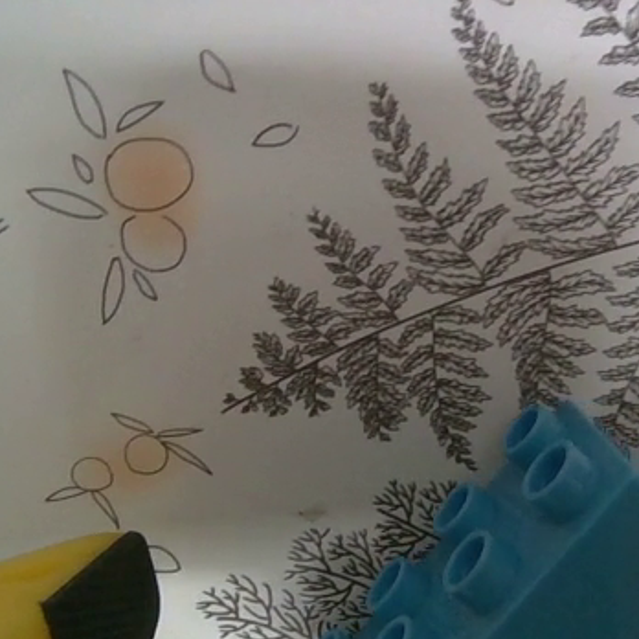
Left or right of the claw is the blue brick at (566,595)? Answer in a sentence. In the photo, the blue brick at (566,595) is found to the right of the gripper.
